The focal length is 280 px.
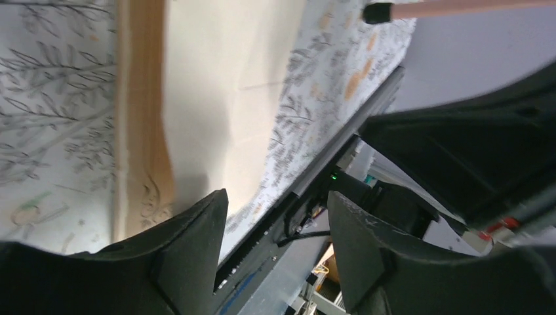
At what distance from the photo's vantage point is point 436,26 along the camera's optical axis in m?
0.50

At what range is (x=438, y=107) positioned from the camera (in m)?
0.16

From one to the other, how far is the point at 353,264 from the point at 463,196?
0.372 ft

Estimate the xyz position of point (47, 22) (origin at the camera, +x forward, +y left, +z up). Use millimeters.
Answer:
(87, 72, 43)

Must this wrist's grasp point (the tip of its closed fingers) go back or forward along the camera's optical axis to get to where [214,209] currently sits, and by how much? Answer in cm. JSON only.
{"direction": "back", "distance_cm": 3.0}

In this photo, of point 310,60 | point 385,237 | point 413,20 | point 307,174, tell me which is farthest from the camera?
point 413,20

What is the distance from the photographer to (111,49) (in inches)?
4.14

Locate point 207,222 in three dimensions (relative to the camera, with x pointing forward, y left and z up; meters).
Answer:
(0.108, 0.028, -0.024)

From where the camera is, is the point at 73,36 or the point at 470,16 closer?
the point at 73,36

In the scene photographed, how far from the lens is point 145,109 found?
0.423 feet

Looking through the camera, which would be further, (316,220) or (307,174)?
(316,220)

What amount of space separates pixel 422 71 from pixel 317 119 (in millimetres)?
377

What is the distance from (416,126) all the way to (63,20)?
0.17 m

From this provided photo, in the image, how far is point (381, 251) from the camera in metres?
0.07

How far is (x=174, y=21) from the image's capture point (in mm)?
120

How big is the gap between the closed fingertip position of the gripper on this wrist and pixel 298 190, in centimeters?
21.4

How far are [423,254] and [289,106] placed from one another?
7.55 inches

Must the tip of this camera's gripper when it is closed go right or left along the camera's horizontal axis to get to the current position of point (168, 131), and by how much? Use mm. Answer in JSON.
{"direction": "left", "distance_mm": 55}

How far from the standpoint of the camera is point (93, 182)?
12.4 centimetres

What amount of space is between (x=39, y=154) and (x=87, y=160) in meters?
0.02

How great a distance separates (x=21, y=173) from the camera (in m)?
0.10

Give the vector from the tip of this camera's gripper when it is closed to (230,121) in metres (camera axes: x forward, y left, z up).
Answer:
(0.036, 0.030, 0.044)

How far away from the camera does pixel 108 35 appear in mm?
102

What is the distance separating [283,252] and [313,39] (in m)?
0.32

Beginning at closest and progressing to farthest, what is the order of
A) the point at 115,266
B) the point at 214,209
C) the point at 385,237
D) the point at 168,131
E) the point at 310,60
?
the point at 115,266 → the point at 385,237 → the point at 214,209 → the point at 168,131 → the point at 310,60

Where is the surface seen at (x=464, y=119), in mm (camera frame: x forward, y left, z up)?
(149, -99, 22)

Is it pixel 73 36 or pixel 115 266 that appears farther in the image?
pixel 73 36
